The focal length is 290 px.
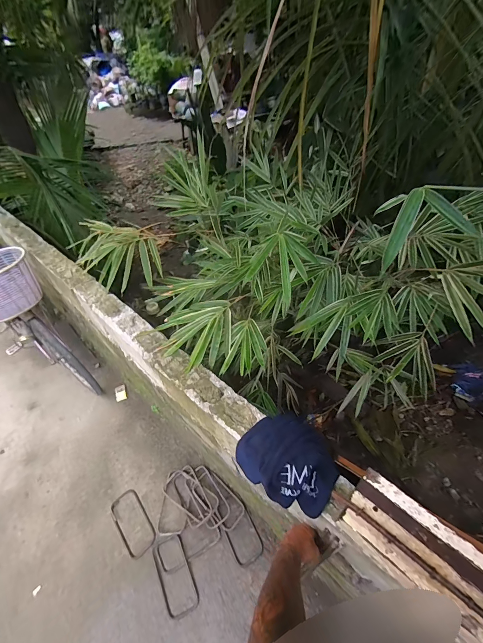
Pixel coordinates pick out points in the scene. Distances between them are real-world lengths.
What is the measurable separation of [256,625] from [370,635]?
95.6 centimetres

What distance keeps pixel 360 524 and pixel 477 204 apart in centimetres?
84.5

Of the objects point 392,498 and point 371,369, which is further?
point 371,369

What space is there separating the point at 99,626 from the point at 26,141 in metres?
2.762

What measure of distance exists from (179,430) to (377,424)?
3.884 feet

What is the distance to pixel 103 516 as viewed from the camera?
51.71 inches

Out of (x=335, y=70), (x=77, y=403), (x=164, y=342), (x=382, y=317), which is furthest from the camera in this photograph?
(x=77, y=403)

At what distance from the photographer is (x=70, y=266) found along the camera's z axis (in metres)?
1.236

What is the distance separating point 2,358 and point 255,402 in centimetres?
187.4

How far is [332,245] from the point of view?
1.145 meters

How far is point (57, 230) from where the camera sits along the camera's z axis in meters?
1.854

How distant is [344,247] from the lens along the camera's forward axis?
1100 mm

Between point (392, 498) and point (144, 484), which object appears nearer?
point (392, 498)

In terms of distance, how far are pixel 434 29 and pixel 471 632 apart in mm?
1303

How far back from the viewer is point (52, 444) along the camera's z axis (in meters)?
1.559

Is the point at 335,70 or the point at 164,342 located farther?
the point at 335,70

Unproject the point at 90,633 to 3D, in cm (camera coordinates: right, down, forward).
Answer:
(-55.4, 114.6, 106.8)

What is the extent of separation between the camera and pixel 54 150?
212.2cm

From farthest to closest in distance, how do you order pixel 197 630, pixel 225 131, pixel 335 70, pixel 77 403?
1. pixel 225 131
2. pixel 77 403
3. pixel 335 70
4. pixel 197 630

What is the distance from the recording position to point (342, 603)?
3.326ft

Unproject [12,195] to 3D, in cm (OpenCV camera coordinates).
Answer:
(-157.5, -86.7, 200.6)

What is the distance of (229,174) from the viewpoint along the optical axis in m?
1.926

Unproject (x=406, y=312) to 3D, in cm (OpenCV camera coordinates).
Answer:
(51.4, -2.6, 89.6)
